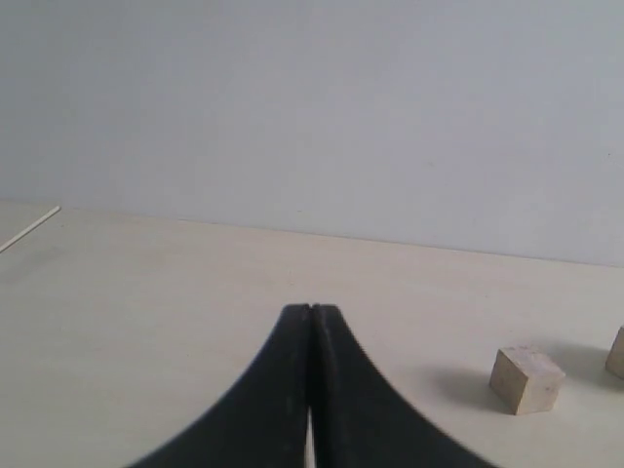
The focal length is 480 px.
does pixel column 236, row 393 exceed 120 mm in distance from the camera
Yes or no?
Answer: No.
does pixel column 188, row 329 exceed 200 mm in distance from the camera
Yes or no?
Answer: Yes.
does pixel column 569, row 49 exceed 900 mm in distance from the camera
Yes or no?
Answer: No.
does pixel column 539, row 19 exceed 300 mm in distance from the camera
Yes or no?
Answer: Yes.
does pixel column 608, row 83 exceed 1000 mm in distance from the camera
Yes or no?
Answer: No.
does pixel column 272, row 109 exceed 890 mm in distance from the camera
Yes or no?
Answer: No.
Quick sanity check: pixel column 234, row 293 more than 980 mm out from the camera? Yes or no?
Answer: No.
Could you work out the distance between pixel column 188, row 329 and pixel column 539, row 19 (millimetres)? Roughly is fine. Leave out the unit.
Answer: 525
